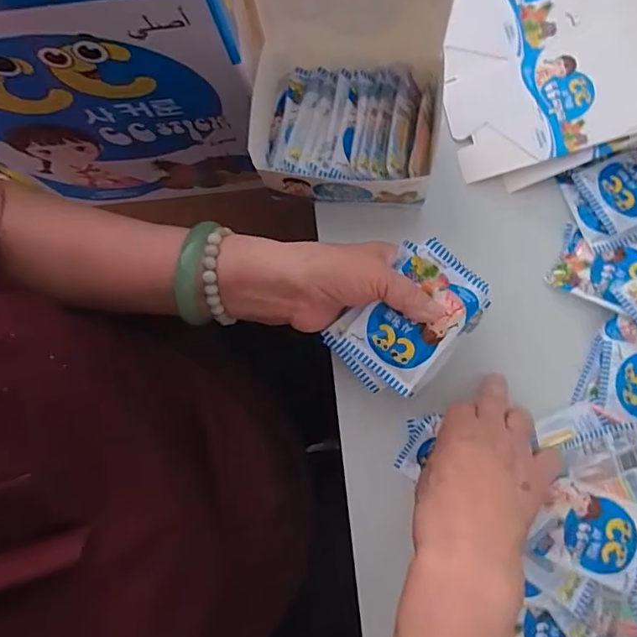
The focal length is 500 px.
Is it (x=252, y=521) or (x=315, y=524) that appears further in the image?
(x=315, y=524)

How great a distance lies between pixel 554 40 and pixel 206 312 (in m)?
0.390

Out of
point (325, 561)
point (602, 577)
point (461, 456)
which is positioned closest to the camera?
point (461, 456)

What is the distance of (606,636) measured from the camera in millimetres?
383

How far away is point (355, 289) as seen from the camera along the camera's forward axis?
1.145ft

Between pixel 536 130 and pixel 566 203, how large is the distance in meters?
0.072

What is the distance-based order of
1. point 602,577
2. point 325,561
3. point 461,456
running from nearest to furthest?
point 461,456
point 602,577
point 325,561

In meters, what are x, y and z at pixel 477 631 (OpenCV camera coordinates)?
(0.088, 0.169, 0.276)

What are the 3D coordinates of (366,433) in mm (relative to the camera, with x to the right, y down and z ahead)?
(48, 109, 486)

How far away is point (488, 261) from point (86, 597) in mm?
382

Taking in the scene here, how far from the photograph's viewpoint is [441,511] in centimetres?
30.9

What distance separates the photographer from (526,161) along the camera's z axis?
436mm

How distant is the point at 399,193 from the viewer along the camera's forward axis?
41.3 centimetres

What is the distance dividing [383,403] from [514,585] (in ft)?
0.712

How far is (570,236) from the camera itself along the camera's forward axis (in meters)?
0.433

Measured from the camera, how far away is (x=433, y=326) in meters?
0.367

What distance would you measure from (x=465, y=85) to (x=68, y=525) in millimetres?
462

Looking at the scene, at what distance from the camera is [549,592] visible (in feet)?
1.281

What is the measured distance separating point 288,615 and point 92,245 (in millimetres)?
328

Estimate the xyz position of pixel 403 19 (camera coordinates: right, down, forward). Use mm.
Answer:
(64, -222, 356)

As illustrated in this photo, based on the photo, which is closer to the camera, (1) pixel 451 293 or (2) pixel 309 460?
(1) pixel 451 293

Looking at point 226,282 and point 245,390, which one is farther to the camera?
point 245,390

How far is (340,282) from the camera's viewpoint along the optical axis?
0.345m
